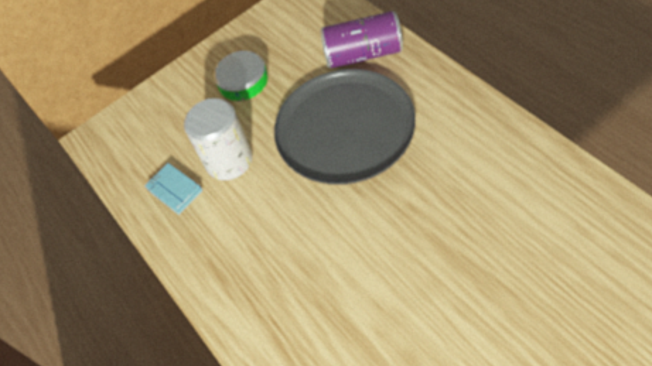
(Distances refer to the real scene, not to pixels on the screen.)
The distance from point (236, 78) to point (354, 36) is 19.7 cm.
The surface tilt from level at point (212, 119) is 0 deg.
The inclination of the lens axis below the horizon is 56 deg.
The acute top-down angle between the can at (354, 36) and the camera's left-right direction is 8 deg.
